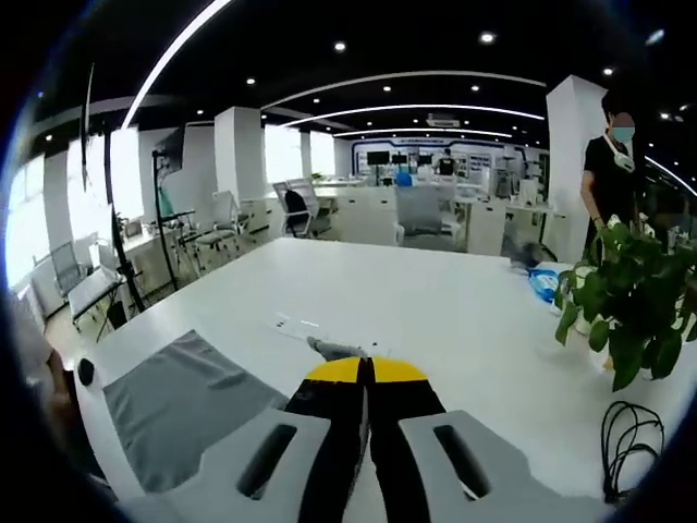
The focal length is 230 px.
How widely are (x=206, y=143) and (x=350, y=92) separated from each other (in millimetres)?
3334

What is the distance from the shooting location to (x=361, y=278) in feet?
2.351

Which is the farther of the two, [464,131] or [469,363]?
[464,131]

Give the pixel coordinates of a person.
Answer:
[610,163]

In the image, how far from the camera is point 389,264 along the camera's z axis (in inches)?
31.98

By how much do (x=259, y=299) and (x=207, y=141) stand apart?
519.0 cm

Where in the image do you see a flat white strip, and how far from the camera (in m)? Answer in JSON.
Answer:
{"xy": [300, 324], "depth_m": 0.506}

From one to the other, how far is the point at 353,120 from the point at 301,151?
1.717m

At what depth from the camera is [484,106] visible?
12.185ft

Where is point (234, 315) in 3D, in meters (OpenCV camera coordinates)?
(-0.334, 0.164, 0.529)

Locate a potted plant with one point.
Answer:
[626, 305]

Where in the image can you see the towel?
(180,403)

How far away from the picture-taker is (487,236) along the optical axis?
2.311 metres

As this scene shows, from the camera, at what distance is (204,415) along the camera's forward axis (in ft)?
0.789

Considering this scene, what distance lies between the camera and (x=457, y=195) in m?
2.513

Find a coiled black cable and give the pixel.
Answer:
[626, 452]

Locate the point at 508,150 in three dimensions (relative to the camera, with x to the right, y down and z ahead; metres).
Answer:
(4.124, -2.872, 4.987)

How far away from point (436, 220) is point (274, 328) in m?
2.083

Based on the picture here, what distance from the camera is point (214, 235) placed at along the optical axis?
2.684m

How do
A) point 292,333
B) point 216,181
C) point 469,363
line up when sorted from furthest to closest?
point 216,181 > point 292,333 > point 469,363

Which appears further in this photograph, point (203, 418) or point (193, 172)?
point (193, 172)

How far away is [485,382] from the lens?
1.023 ft
